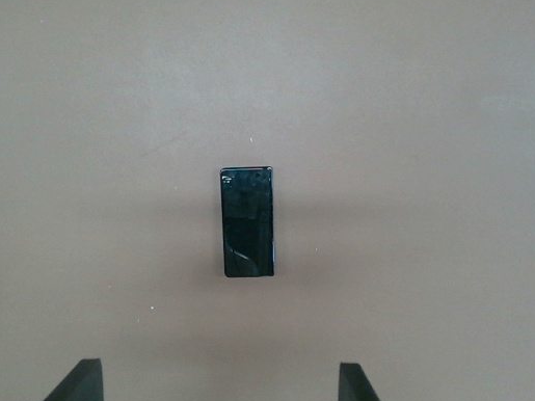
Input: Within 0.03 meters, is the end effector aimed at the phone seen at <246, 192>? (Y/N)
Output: N.
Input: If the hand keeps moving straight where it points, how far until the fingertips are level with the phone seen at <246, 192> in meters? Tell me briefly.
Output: 0.402 meters more.
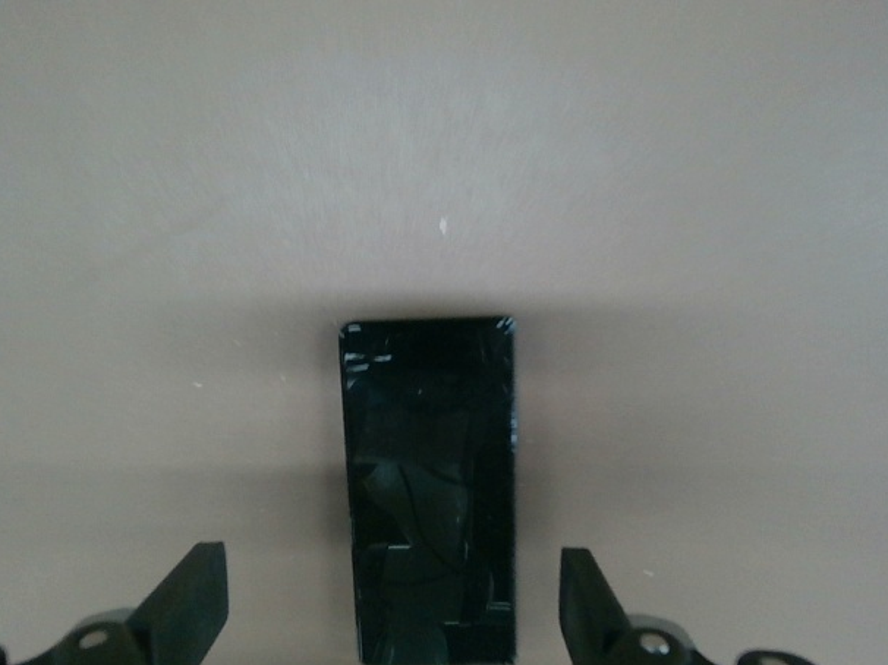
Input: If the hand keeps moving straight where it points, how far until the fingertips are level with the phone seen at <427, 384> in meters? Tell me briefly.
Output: 0.063 meters more.
